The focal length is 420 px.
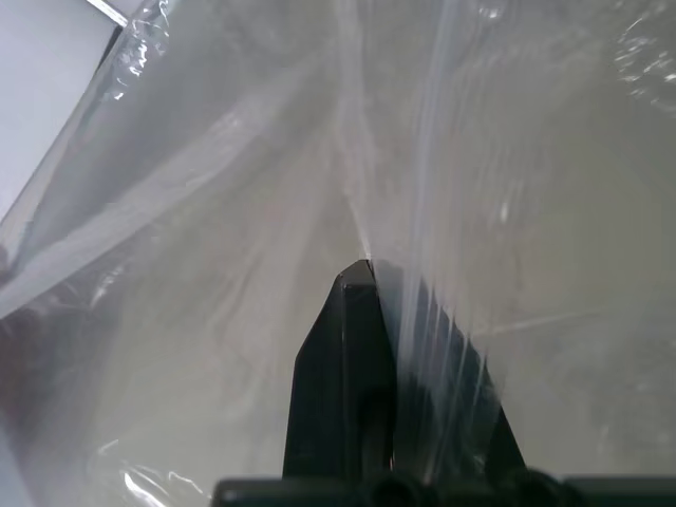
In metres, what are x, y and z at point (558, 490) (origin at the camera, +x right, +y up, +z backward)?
(0.023, -0.024, -0.042)

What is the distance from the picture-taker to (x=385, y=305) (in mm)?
76

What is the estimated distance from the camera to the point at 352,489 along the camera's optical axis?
62 mm

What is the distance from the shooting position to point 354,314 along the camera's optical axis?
0.258ft

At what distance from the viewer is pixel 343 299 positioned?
7.8 cm

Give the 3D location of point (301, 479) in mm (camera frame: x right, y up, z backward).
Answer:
(-5, -33, -61)

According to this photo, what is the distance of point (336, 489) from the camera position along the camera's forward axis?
6.3 cm

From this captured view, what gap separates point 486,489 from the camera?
0.054m

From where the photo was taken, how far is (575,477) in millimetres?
44

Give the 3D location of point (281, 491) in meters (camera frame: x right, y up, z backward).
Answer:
(-0.007, -0.031, -0.053)

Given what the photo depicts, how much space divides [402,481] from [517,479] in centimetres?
1.5

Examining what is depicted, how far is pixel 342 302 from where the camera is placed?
0.079m

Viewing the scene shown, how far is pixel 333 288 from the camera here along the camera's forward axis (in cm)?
7.9
